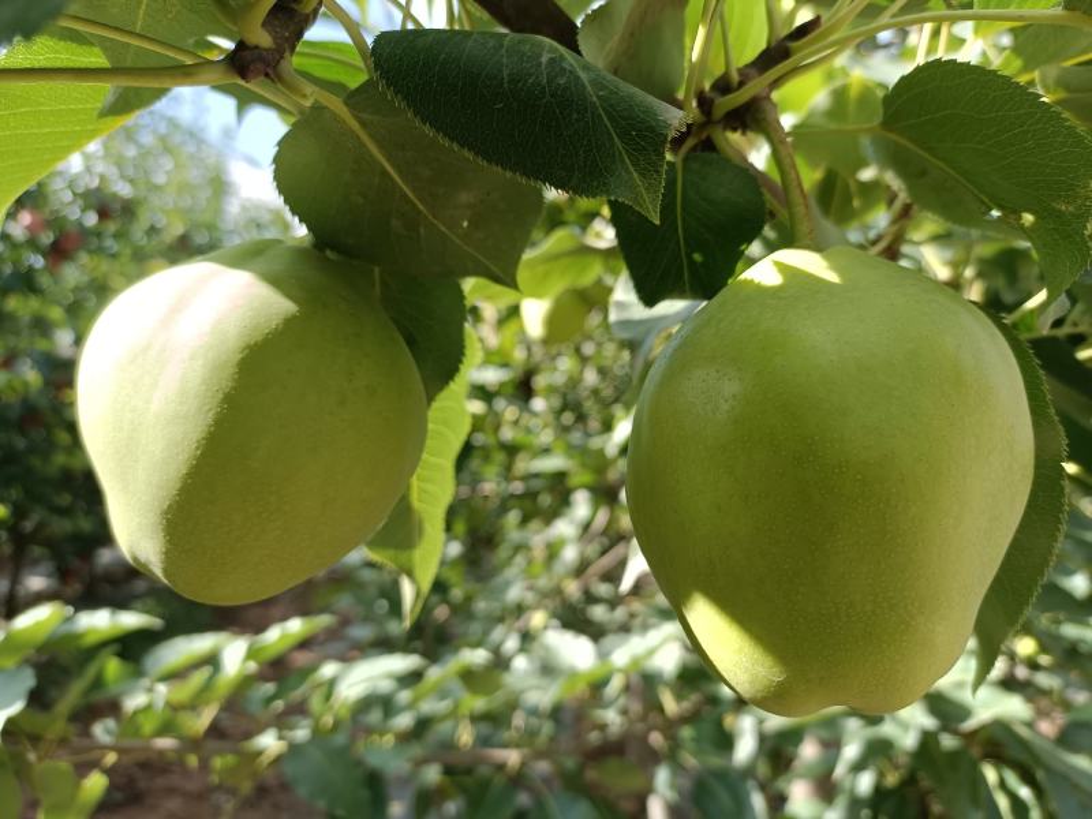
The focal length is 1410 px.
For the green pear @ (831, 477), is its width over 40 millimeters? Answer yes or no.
Yes
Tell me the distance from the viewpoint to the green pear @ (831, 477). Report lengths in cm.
Around 25.1 centimeters
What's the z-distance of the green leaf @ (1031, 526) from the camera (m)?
Around 0.305 meters
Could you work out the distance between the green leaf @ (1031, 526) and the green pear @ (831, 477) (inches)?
Around 3.1 inches
